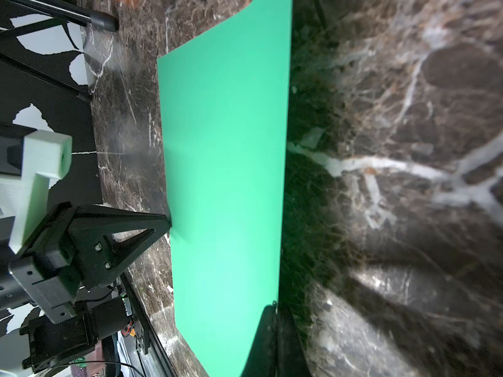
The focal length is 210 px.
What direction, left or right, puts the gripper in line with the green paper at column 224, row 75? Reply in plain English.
Left!
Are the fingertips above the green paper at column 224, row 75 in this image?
No.
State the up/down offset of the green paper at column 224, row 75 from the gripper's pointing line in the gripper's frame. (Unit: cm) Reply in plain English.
Move 9.0 centimeters up.
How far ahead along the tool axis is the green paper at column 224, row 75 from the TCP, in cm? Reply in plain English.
The green paper at column 224, row 75 is 8.5 centimeters ahead.
